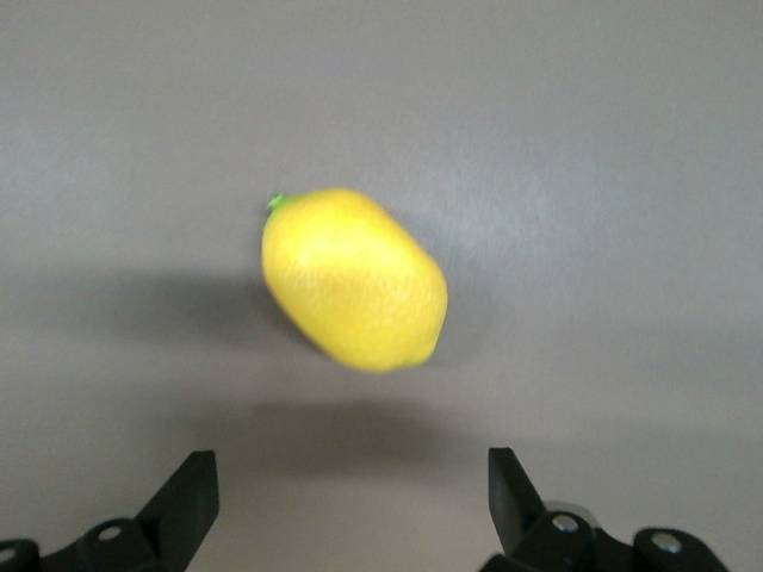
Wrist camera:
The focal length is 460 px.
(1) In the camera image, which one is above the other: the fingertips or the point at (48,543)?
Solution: the fingertips
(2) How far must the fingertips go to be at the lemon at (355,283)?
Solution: 6.2 cm
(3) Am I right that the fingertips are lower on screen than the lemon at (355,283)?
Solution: yes
